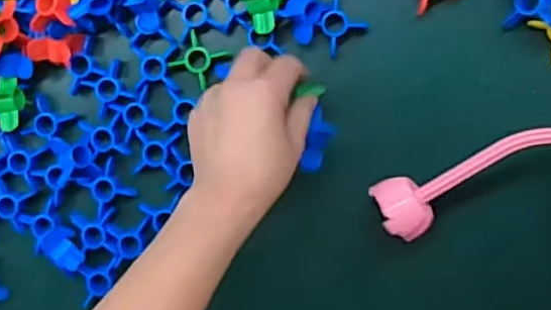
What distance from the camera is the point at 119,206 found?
576 millimetres

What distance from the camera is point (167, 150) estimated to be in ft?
1.84

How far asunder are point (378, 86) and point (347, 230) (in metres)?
0.14

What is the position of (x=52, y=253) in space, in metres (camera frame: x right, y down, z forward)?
(-0.198, 0.086, 0.564)

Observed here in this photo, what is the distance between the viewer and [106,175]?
56.5cm

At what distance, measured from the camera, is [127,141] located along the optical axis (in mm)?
564

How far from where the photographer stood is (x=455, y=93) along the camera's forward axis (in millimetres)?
579

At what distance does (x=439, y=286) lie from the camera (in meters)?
0.63

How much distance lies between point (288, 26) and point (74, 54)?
0.19m

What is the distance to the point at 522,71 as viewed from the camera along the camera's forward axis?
0.56 metres

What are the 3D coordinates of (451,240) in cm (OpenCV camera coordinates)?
(15.7, 7.5, 61.9)

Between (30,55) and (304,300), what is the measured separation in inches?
13.18

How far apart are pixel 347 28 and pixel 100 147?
24.1 cm

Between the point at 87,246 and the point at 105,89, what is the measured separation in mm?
141

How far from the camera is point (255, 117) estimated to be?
43.7 centimetres

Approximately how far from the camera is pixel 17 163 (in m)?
0.57

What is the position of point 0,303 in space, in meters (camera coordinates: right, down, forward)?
(-0.268, 0.143, 0.618)
